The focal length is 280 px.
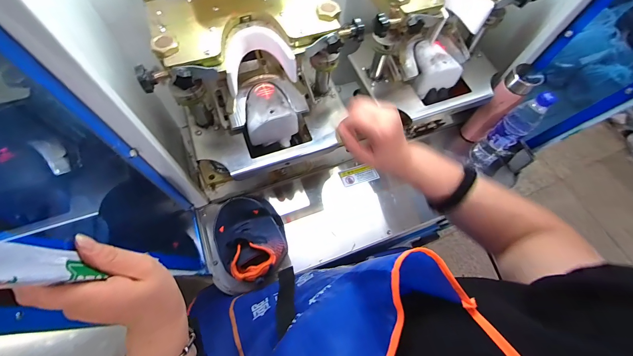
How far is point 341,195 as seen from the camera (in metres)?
0.878

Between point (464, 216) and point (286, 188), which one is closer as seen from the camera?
point (464, 216)

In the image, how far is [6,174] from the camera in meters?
0.463

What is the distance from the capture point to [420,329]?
26.8 centimetres

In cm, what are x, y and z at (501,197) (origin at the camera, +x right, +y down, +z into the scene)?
(25.7, 2.7, 39.0)

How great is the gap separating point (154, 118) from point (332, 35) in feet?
1.321

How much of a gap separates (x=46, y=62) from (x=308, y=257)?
0.548 m

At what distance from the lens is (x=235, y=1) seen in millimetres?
450

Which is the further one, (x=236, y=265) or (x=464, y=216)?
(x=236, y=265)

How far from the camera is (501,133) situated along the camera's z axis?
0.674m

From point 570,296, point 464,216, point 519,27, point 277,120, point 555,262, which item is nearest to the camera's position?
point 570,296

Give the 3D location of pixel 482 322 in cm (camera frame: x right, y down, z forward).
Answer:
(14.7, 12.8, 24.8)

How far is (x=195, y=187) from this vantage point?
0.592 meters

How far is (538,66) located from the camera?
0.629m

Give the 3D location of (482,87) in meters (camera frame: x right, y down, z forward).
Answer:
(0.383, -0.209, 0.648)

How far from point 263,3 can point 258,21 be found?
0.028 m

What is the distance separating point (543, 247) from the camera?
362 mm

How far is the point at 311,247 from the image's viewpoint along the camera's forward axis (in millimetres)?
695

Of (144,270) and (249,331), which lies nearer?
(144,270)

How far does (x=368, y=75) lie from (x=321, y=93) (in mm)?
120

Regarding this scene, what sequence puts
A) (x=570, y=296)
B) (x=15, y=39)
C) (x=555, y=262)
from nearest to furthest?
(x=15, y=39), (x=570, y=296), (x=555, y=262)

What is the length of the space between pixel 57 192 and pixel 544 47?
976 millimetres

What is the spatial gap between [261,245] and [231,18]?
394mm
